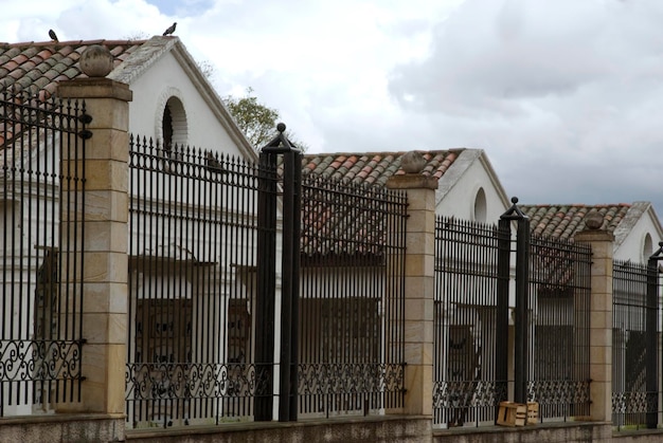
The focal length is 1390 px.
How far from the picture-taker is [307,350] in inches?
541

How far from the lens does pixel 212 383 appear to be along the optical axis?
40.7 ft

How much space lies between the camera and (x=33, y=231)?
1435 cm

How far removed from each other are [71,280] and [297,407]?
137 inches

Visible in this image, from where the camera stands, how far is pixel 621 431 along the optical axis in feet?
72.0

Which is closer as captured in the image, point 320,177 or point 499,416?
point 320,177

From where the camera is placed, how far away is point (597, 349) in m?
20.8

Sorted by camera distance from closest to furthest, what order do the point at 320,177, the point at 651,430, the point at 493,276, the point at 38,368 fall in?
the point at 38,368, the point at 320,177, the point at 493,276, the point at 651,430

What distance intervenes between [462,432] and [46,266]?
7136 mm

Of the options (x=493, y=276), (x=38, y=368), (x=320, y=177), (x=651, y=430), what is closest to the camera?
(x=38, y=368)

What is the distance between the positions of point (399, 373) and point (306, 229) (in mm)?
2557

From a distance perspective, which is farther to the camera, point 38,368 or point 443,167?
point 443,167

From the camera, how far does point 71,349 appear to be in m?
10.5

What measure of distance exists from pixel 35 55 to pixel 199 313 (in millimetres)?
9239

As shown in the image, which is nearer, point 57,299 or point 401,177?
point 57,299

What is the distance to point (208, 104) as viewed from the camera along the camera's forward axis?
2000 cm

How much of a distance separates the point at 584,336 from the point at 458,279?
4.81 m

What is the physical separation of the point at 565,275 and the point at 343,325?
6.31 m

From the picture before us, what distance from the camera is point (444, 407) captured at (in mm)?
16328

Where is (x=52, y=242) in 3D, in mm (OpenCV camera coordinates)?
(-2002, 152, 9961)

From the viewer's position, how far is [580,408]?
20.5 metres

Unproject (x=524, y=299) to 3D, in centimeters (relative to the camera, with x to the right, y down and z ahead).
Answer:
(257, 104, 1848)

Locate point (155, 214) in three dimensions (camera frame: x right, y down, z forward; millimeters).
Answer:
(-1451, -61, 11430)
